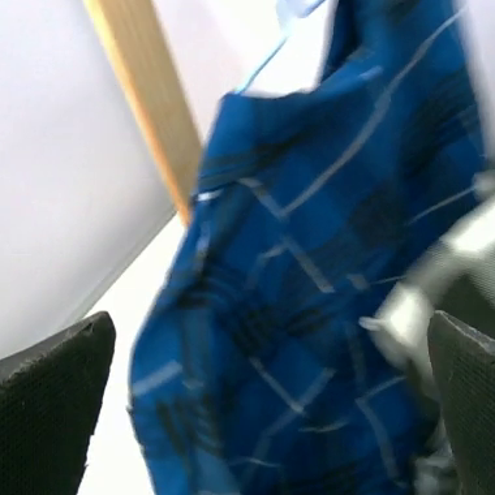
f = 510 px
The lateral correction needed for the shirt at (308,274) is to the right.
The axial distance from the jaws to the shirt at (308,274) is 13.5 cm.
